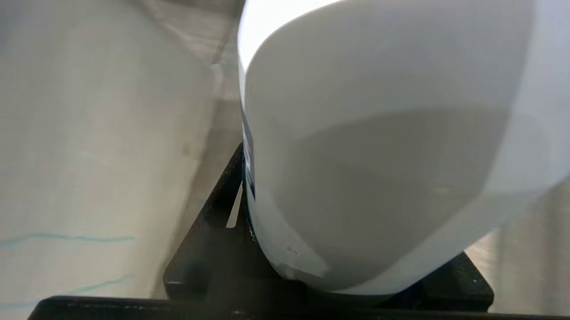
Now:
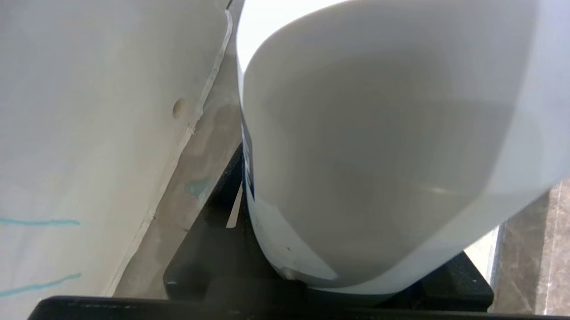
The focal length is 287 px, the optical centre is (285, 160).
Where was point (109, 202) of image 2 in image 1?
[147, 224]
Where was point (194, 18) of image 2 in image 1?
[193, 82]
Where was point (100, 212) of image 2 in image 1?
[142, 232]
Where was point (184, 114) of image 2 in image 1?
[192, 152]
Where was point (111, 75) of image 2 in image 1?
[145, 139]
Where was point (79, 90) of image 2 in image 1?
[129, 154]
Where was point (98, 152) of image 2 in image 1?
[140, 191]
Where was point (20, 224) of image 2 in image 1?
[101, 244]
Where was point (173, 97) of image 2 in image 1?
[184, 142]
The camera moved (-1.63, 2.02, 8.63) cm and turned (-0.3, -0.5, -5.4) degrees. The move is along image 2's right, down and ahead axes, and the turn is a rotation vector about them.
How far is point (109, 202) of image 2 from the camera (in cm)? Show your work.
In image 1: (147, 224)
Lens distortion: small
Corrected for the turn = (147, 224) rotated by (0.3, 0.5, 5.4) degrees = (145, 209)
Disparity in x = 145 - 109 = 36 px
Pixels from centre = 145 - 285 = -140 px
Depth = (focal length × move right - pixels from centre × move ahead) / disparity = (287 × (-1.63) - (-140) × 8.63) / 36 = (-467.81 - (-1208.2)) / 36 = 740.39 / 36 = 20.6 cm
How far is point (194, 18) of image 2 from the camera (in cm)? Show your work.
In image 1: (193, 82)
Lens distortion: small
Corrected for the turn = (193, 82) rotated by (0.3, 0.5, 5.4) degrees = (203, 72)
Disparity in y = 72 - 18 = 54 px
Pixels from centre = 72 - 160 = -88 px
Depth = (focal length × move down - pixels from centre × move ahead) / disparity = (287 × 2.02 - (-88) × 8.63) / 54 = (579.74 - (-759.44)) / 54 = 1339.18 / 54 = 24.8 cm
